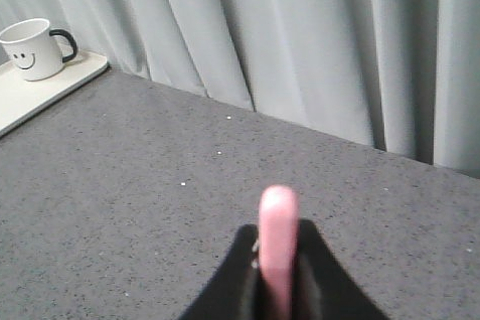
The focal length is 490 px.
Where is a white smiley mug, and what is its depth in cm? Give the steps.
Position in the image: (30, 46)
Endpoints: (13, 62), (61, 30)
Size in pixels = √((61 − 13)² + (62 − 30)²) = 58 px
Actual size ≈ 10.0 cm
Distance from the camera = focal length × actual size ÷ size in pixels = 490 × 10.0 ÷ 58 = 84.5 cm
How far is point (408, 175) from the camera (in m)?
0.59
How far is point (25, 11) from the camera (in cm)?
100.9
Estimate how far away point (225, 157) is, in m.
0.67
